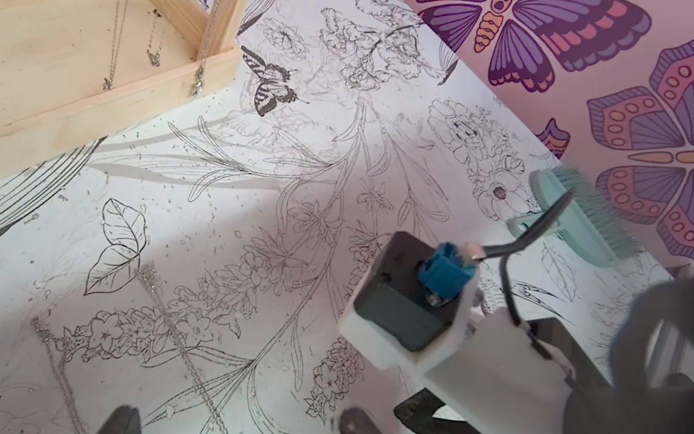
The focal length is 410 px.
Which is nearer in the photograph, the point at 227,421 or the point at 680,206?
the point at 227,421

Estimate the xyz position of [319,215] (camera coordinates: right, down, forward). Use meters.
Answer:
(-0.027, -0.001, 0.347)

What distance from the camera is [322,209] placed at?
0.352 meters

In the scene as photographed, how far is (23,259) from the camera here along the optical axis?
0.201 m

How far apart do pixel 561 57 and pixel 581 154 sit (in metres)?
0.126

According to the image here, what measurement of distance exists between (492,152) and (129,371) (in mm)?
474

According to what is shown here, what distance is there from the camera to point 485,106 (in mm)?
611

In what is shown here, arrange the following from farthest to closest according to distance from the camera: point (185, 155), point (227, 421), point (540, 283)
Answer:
point (540, 283) > point (185, 155) > point (227, 421)

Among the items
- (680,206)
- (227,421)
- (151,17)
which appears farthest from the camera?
(680,206)

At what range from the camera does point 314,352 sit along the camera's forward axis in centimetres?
28.2

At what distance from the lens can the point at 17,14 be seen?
273 millimetres

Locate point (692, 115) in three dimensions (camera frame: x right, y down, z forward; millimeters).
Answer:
(379, -112, 581)

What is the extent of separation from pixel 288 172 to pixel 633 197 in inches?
19.80

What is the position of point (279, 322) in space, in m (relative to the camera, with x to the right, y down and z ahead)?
(-0.048, 0.067, 0.278)

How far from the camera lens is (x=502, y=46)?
65.9 centimetres

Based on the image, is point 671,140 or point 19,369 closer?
point 19,369

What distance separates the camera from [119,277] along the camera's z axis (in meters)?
0.229

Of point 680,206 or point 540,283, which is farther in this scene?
point 680,206

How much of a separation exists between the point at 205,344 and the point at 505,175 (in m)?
0.415

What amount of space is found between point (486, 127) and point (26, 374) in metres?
0.553

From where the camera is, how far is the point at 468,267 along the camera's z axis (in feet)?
0.577

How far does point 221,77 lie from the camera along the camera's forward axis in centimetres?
34.4

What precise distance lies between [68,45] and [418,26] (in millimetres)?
503
